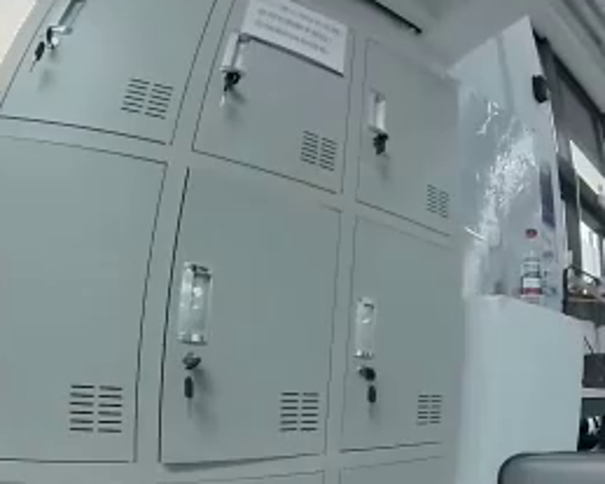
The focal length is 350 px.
Operator: In this photo, does pixel column 269, row 139 lie less than 1 m from the point the shot was taken from? Yes or no?
Robot: Yes
Operator: Find any lockers. Give the pixel, then the depth in m.
Robot: column 181, row 326, 0.460 m
